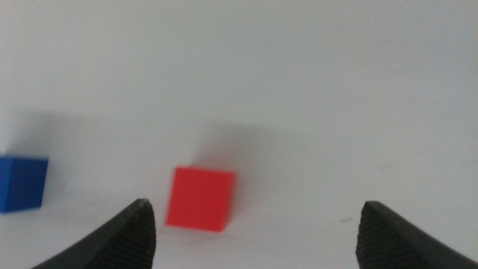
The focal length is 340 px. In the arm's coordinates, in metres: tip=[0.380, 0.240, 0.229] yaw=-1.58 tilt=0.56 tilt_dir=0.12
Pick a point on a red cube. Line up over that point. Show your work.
Red cube: pixel (199, 198)
Where the gripper would land: (262, 213)
Offset right in the picture ≈ -0.047 m
Offset up in the picture ≈ 0.013 m
Picture right, in the arm's axes = (cos(yaw), sin(yaw)) = (cos(-1.58), sin(-1.58)) = (-0.009, -1.000)
Picture up, in the arm's axes = (-sin(yaw), cos(yaw)) = (1.000, -0.009)
Move = offset right × picture right + offset up × picture up = -0.047 × (-0.009, -1.000) + 0.013 × (1.000, -0.009) = (0.013, 0.047) m
Target = tip + move = (0.380, 0.240) + (0.013, 0.047) = (0.393, 0.287) m
Distance to move = √(0.013² + 0.047²) = 0.049 m
Lined up before moving (within 0.02 m)? 0.049 ≥ 0.02, so no
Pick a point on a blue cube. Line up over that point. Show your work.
Blue cube: pixel (23, 183)
Where the gripper would land: (262, 213)
Offset right in the picture ≈ -0.221 m
Offset up in the picture ≈ 0.027 m
Picture right, in the arm's axes = (cos(yaw), sin(yaw)) = (cos(-1.58), sin(-1.58)) = (-0.009, -1.000)
Picture up, in the arm's axes = (-sin(yaw), cos(yaw)) = (1.000, -0.009)
Move = offset right × picture right + offset up × picture up = -0.221 × (-0.009, -1.000) + 0.027 × (1.000, -0.009) = (0.029, 0.221) m
Target = tip + move = (0.380, 0.240) + (0.029, 0.221) = (0.409, 0.461) m
Distance to move = √(0.029² + 0.221²) = 0.223 m
Lined up before moving (within 0.02 m)? 0.223 ≥ 0.02, so no
